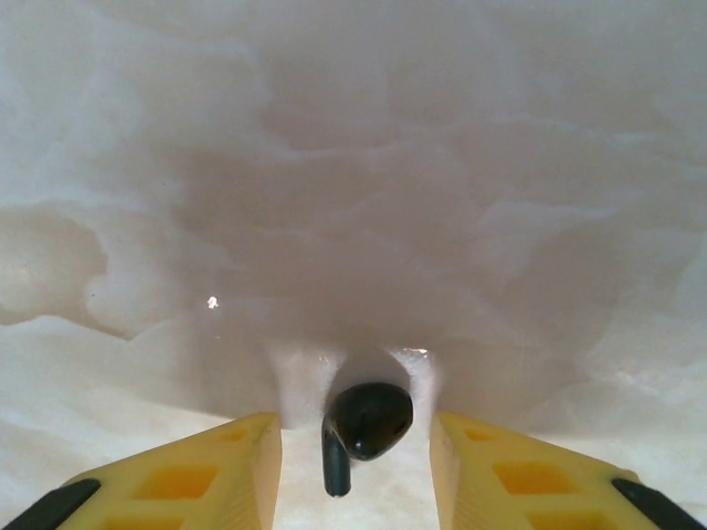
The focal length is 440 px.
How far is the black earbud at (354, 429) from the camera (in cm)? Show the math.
Real size ≈ 1.4 cm
Edges: (330, 406), (380, 455)
Size in pixels = √((380 - 330)² + (455 - 406)²) = 70 px
Distance from the camera = focal length · real size / size in pixels = 440 · 1.4 / 70 = 8.8 cm
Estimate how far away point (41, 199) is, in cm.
7.9
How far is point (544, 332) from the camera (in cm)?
8.4
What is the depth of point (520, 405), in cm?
9.1
